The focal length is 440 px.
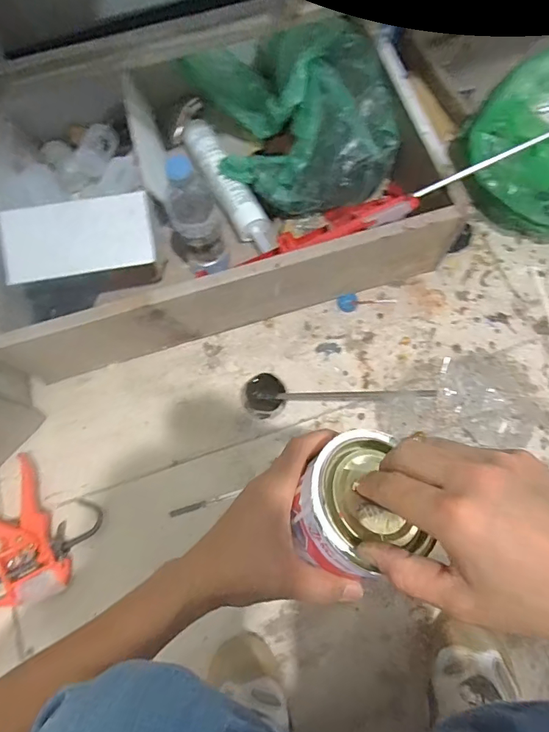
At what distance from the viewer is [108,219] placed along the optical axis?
0.579 metres

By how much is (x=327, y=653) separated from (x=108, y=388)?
0.468 meters

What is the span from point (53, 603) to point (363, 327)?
0.576 metres

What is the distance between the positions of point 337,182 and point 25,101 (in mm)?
485

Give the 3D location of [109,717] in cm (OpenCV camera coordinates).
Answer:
(-7.9, 16.8, 21.2)

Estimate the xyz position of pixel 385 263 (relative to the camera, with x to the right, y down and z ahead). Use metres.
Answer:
(0.156, -0.144, 0.624)

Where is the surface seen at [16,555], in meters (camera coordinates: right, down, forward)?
(-0.341, 0.250, 0.587)

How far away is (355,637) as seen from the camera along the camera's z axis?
0.571m

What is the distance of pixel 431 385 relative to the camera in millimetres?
657

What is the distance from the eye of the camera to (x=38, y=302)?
2.101 ft

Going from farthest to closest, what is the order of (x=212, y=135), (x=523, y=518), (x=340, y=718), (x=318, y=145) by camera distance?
(x=212, y=135)
(x=318, y=145)
(x=340, y=718)
(x=523, y=518)

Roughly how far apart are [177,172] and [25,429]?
417 mm

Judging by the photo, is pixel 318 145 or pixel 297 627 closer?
pixel 297 627

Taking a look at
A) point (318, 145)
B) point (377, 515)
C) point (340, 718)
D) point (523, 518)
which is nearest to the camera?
point (523, 518)

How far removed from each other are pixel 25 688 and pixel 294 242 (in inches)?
20.60

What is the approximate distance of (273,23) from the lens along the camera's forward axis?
58.1cm

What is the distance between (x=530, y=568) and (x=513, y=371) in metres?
0.516

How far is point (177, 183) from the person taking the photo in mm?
516

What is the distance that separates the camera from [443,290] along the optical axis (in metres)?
0.703

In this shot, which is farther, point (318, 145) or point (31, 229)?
point (318, 145)

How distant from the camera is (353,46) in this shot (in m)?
0.639

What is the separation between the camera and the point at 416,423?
2.108ft

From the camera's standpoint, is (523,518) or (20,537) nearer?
(523,518)
